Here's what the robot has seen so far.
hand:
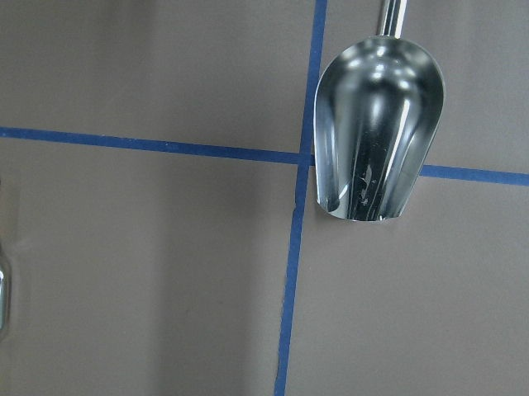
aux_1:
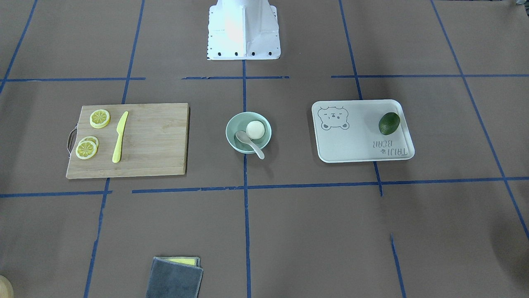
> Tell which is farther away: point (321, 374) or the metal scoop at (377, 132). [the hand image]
point (321, 374)
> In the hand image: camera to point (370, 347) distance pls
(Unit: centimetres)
34.2
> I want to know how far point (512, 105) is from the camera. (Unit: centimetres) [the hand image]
32.0
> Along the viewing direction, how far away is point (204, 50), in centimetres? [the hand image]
34.4
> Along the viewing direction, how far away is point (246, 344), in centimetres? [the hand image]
35.3
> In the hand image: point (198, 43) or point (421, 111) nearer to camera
point (421, 111)
